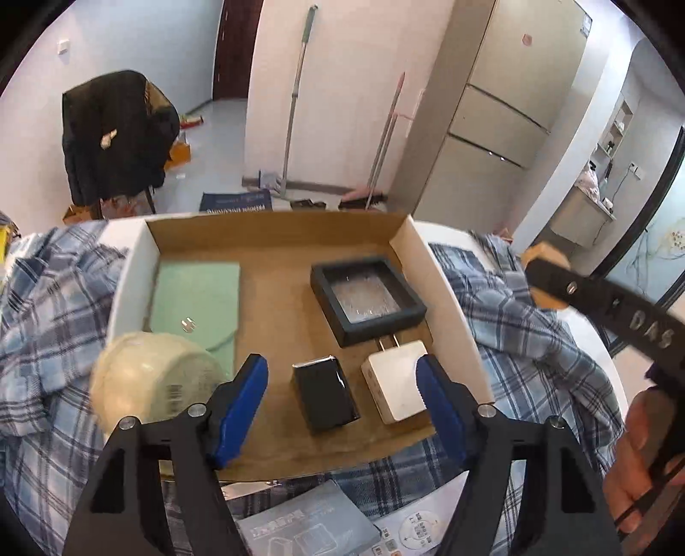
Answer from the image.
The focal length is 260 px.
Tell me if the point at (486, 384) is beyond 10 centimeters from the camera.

yep

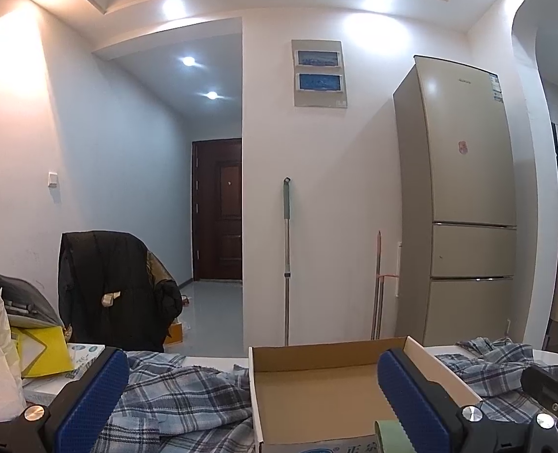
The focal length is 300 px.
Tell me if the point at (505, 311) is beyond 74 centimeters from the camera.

yep

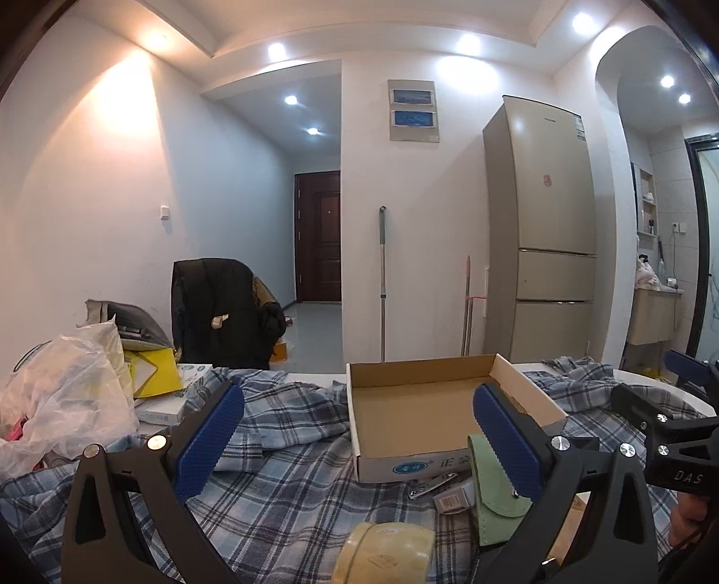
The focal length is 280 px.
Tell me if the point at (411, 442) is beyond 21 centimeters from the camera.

yep

